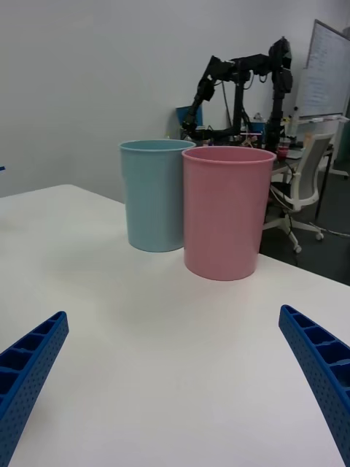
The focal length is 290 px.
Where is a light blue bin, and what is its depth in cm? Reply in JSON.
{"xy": [152, 177], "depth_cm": 56.2}
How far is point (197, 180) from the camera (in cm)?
47.2
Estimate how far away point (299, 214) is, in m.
3.085
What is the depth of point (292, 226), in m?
2.656
